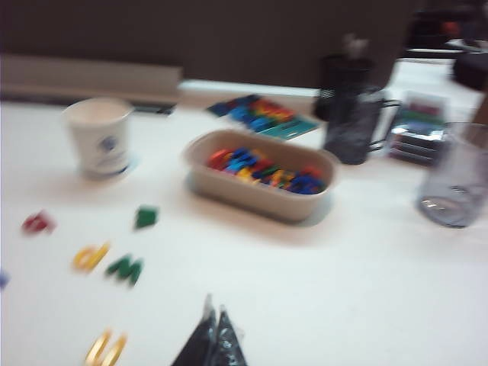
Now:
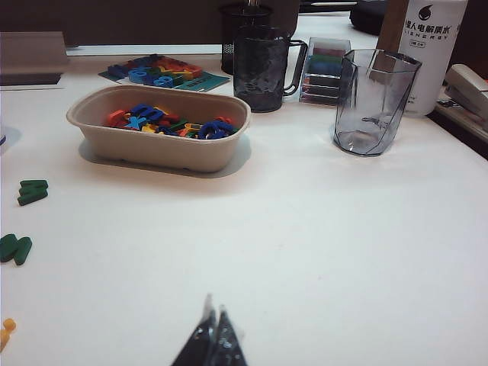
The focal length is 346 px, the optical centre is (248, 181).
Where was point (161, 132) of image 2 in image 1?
[255, 179]
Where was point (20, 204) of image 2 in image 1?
[137, 227]
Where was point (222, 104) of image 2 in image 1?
[312, 156]
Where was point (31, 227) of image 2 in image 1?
[143, 250]
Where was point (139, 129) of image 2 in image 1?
[237, 172]
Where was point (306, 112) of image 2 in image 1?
[392, 169]
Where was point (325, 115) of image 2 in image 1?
[411, 174]
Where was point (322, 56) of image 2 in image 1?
[416, 113]
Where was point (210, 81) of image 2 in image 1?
[302, 126]
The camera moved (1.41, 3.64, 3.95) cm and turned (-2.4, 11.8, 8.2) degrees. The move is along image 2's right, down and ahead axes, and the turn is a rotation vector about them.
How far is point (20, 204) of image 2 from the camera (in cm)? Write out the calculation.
Same point in image 1: (137, 227)
Lens distortion: small
Corrected for the turn = (137, 227) rotated by (2.4, -11.8, -8.2) degrees = (60, 238)
Shift in x = 60 - 20 = 40 px
Pixels from centre = 60 - 248 = -188 px
Depth = (focal length * move right - pixels from centre * move ahead) / shift = (346 * 1.41 - (-188) * 3.95) / 40 = (487.86 - (-742.6)) / 40 = 1230.46 / 40 = 30.8 cm
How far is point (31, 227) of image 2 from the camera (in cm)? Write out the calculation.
Same point in image 1: (143, 250)
Lens distortion: small
Corrected for the turn = (143, 250) rotated by (2.4, -11.8, -8.2) degrees = (72, 261)
Shift in x = 72 - 31 = 41 px
Pixels from centre = 72 - 248 = -176 px
Depth = (focal length * move right - pixels from centre * move ahead) / shift = (346 * 1.41 - (-176) * 3.95) / 41 = (487.86 - (-695.2)) / 41 = 1183.06 / 41 = 28.9 cm
